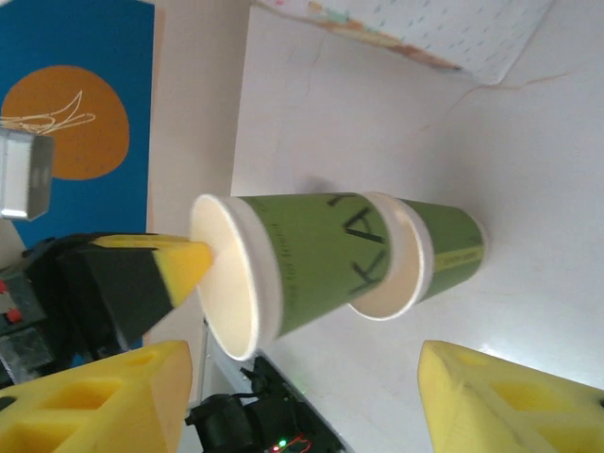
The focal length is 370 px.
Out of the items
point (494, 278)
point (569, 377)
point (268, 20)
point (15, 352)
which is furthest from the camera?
point (268, 20)

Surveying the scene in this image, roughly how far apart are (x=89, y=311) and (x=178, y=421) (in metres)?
0.135

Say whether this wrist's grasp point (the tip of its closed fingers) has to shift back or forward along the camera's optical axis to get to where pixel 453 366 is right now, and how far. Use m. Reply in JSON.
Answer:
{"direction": "back", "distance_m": 0.018}

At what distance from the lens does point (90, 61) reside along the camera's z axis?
521mm

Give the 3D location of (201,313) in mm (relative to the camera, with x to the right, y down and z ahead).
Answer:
(-206, 182, 774)

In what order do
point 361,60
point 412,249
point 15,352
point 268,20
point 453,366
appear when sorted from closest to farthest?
point 453,366, point 15,352, point 412,249, point 361,60, point 268,20

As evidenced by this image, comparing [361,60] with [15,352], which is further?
[361,60]

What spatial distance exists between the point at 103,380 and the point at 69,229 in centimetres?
59.1

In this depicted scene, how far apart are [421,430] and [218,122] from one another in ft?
1.818

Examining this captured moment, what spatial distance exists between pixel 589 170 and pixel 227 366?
642mm

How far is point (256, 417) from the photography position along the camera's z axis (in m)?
0.481

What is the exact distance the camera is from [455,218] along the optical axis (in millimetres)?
275

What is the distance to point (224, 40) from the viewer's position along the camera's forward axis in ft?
2.039

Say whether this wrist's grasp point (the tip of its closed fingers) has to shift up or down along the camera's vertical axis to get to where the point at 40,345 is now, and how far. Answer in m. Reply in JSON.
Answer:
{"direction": "down", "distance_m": 0.019}

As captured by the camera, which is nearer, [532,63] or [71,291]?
[71,291]

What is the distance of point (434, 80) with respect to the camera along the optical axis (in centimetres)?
32.9

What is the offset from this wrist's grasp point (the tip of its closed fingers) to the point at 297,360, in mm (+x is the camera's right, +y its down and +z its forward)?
(-5, 154, 427)

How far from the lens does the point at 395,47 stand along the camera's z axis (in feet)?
0.761

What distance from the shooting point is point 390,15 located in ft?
0.639

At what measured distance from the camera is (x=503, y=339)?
29.2cm

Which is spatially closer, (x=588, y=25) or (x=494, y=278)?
(x=588, y=25)

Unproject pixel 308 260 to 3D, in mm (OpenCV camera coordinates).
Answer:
(4, 16, 176)

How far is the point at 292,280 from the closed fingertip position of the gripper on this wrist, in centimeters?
7.6

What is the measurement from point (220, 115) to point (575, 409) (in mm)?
663

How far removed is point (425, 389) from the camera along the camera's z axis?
9.1cm

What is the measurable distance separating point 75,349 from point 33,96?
0.458 metres

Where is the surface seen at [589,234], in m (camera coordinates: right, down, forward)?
(0.192, 0.005, 0.244)
